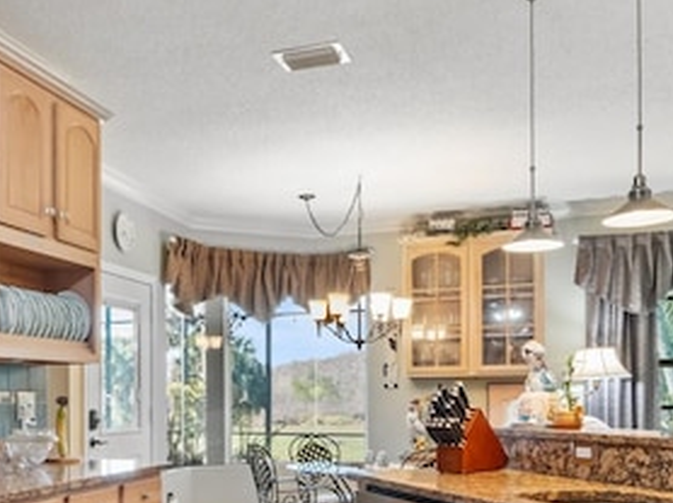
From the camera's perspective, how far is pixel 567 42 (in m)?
3.62

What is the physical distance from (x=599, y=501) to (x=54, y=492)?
66.6 inches

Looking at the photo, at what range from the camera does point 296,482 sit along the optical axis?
238 inches

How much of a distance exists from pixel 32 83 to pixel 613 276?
4611 millimetres

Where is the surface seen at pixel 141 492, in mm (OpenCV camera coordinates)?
(-782, 965, 3031)

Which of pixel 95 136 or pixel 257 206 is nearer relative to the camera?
pixel 95 136

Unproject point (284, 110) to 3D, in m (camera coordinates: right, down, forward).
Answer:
(-0.29, -0.70, 4.24)

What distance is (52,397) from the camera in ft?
12.2

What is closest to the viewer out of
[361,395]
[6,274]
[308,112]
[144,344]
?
[6,274]

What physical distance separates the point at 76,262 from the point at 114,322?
2191mm

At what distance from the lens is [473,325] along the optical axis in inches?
249

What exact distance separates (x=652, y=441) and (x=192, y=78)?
2463mm

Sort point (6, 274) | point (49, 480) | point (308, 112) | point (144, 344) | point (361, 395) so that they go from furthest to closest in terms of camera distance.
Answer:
1. point (361, 395)
2. point (144, 344)
3. point (308, 112)
4. point (6, 274)
5. point (49, 480)

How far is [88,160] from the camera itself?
3.39m

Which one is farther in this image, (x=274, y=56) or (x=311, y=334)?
(x=311, y=334)

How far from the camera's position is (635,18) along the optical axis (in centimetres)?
344

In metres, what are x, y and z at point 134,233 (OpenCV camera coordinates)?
(-1.43, -0.12, 5.55)

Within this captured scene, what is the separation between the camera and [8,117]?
2.89 m

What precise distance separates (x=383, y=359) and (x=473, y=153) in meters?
2.24

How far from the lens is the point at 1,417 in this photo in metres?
3.22

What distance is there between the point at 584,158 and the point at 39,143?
3.50 metres

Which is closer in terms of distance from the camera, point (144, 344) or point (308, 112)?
point (308, 112)

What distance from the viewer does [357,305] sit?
642 centimetres
